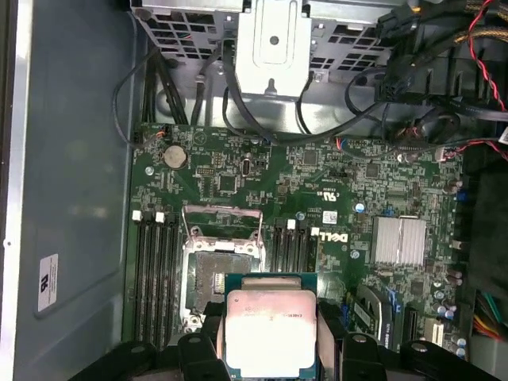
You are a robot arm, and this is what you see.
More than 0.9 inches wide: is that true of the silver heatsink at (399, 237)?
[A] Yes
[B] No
[A] Yes
